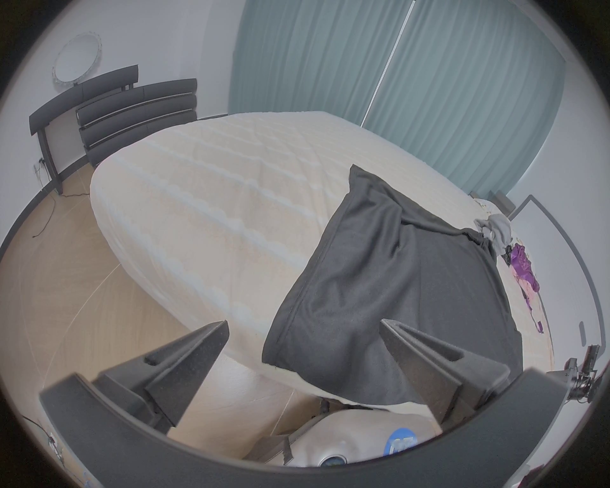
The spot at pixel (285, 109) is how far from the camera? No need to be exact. 143 cm
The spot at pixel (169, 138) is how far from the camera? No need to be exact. 27 cm
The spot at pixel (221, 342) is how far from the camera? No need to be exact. 8 cm
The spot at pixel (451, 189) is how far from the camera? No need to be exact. 77 cm
